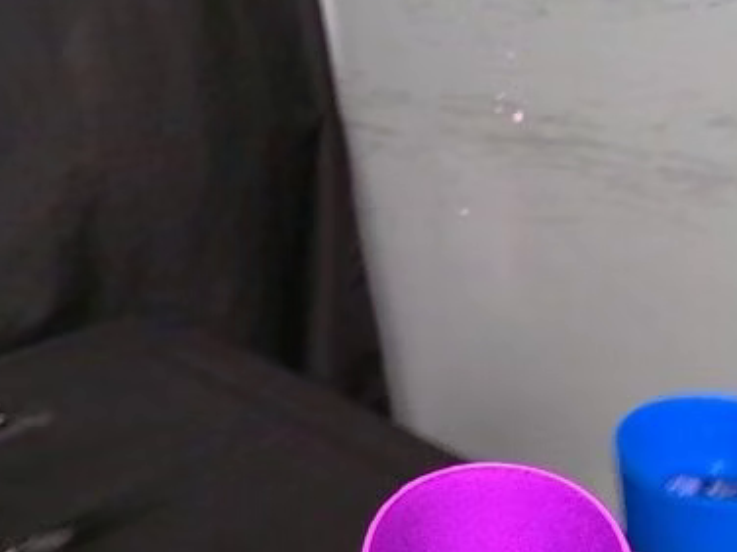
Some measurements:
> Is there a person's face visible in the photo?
No, there is no person's face visible in the photo.
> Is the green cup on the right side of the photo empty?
The cup on the right is blue rather than green, and something is visible inside it.
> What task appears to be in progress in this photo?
The task may involve handling or sorting items with the colored cups, although no action is clearly visible.
> What's the camera's distance to the spot at pixel (x=249, y=517) in centimetres?
About 51.2 cm.
> How far does the blue cup at (x=718, y=519) lie from the point of view of this shot in centimetres?
About 21.1 cm.
